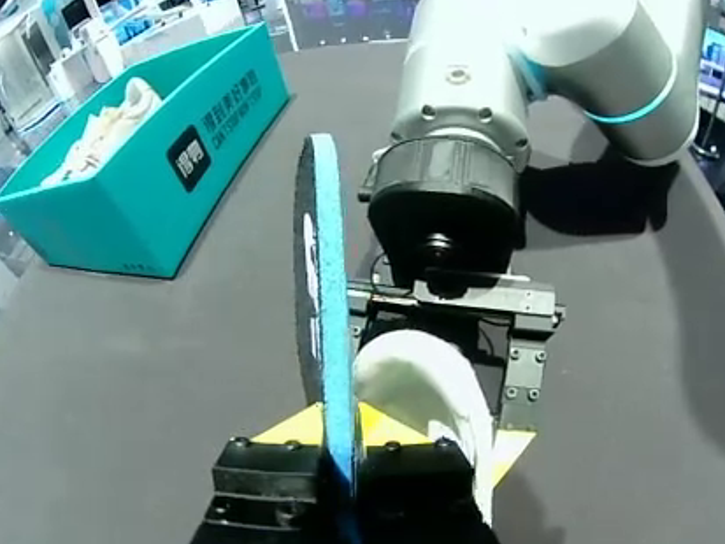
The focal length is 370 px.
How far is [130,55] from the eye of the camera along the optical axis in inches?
149.83

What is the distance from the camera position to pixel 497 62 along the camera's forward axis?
0.21 meters

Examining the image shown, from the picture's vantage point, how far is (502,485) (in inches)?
7.52

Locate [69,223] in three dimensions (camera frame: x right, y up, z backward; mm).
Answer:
(-307, 50, -298)

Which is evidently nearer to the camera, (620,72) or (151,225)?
(620,72)

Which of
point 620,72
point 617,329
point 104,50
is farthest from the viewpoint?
point 104,50

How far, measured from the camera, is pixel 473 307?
0.597 ft

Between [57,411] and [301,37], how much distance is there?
4376 millimetres

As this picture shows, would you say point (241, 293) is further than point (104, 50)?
No

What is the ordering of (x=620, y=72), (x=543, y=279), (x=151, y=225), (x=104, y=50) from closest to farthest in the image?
(x=620, y=72)
(x=543, y=279)
(x=151, y=225)
(x=104, y=50)

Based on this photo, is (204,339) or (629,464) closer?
(629,464)

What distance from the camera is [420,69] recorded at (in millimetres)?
221

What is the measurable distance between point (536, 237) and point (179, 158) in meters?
0.35

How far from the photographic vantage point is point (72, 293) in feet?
1.19

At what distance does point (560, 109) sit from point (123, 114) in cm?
61.9

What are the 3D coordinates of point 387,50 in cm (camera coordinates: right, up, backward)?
(4.9, 43.8, -63.9)

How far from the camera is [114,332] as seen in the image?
0.32 metres

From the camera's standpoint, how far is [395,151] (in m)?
0.16

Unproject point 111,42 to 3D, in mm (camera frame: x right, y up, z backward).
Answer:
(-3546, 3244, -3602)

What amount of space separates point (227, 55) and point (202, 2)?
213.89 inches

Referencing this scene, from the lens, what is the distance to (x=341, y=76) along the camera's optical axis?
1.899 feet

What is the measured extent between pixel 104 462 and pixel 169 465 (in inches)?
2.97

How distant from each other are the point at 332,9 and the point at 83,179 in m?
5.14
